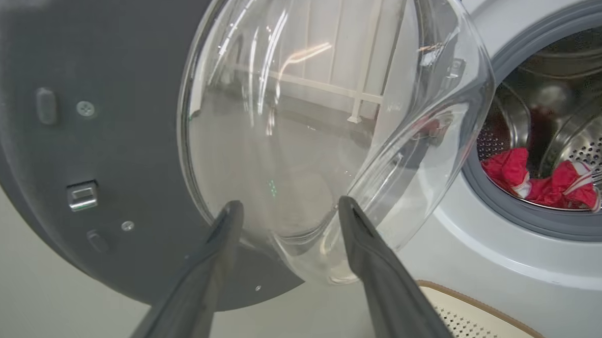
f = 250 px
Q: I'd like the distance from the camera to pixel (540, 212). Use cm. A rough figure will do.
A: Estimated at 40 cm.
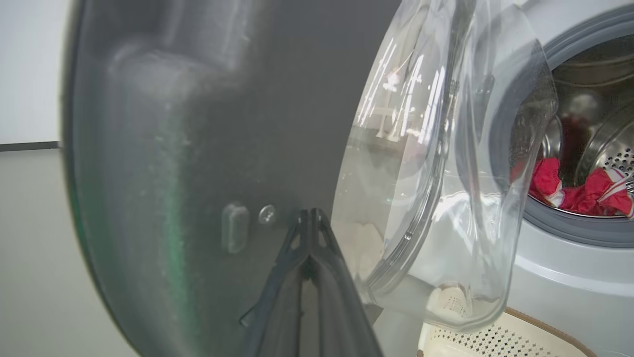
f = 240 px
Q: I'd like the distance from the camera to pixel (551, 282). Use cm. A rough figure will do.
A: Estimated at 40 cm.
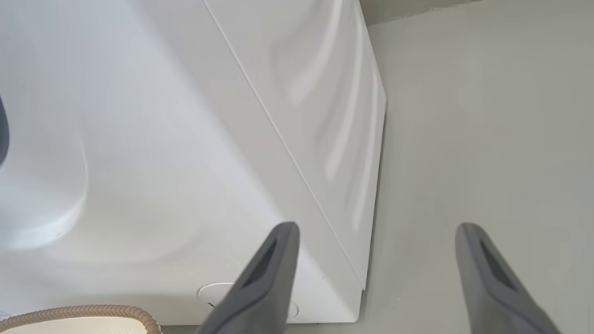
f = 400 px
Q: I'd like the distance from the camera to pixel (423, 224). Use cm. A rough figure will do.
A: Estimated at 49 cm.
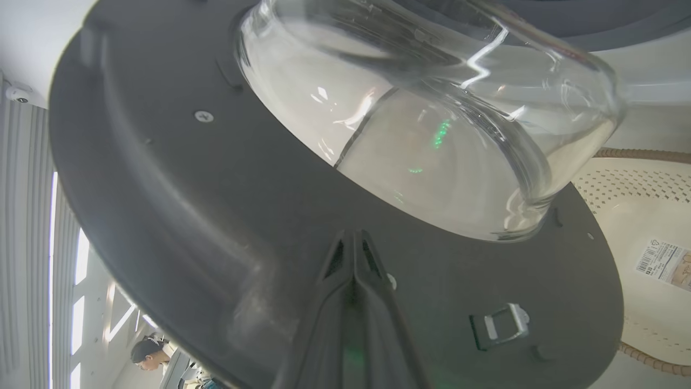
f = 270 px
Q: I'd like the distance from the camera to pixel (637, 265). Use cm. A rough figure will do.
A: Estimated at 38 cm.
